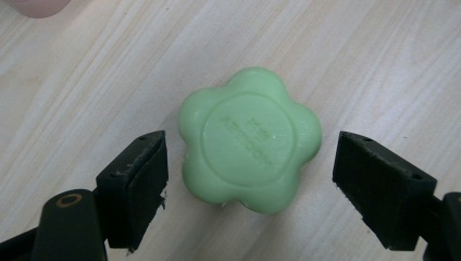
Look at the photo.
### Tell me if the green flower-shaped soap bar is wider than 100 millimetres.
no

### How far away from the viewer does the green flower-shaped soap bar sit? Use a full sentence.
The depth of the green flower-shaped soap bar is 96 millimetres.

